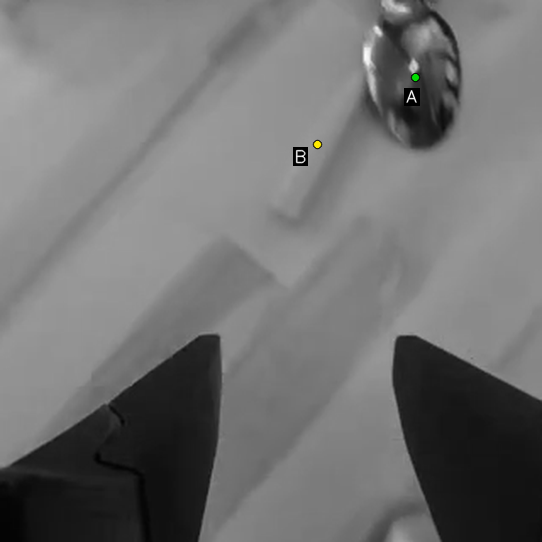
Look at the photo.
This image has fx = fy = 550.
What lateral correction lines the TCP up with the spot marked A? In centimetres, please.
right by 6
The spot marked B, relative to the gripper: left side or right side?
right
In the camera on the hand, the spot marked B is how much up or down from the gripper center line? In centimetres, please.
up by 2
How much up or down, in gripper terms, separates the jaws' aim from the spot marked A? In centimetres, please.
up by 5
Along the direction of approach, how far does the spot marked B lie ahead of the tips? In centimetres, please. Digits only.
16
